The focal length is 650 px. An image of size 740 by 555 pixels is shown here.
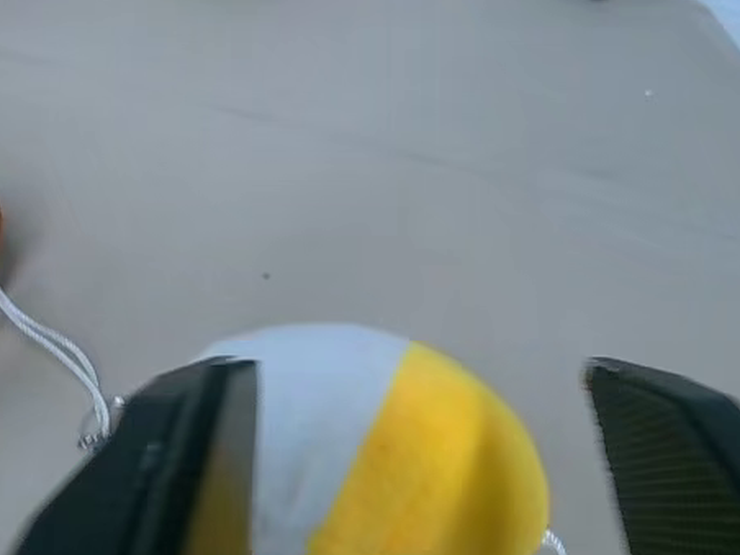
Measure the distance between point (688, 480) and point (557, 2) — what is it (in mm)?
522

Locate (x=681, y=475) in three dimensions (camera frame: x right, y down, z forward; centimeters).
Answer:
(3.6, 2.3, 7.4)

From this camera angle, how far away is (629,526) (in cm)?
8.8

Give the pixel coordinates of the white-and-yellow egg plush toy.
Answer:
(374, 478)

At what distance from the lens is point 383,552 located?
0.124 m

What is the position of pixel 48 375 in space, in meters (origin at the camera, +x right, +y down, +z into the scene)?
(-0.090, 0.027, 0.176)

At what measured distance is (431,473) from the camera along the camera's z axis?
126mm

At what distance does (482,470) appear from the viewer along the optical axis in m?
0.129

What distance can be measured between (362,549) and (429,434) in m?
0.026

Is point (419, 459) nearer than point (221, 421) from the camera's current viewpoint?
No

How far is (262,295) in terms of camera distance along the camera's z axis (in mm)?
216

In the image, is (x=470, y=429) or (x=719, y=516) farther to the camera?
(x=470, y=429)

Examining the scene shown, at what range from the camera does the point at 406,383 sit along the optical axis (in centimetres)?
13.5

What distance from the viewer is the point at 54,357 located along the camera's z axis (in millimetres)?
180

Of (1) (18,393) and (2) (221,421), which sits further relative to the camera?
(1) (18,393)

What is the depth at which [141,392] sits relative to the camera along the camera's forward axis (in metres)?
0.076

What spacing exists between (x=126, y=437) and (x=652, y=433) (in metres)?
0.064

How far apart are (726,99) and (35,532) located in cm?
50.9
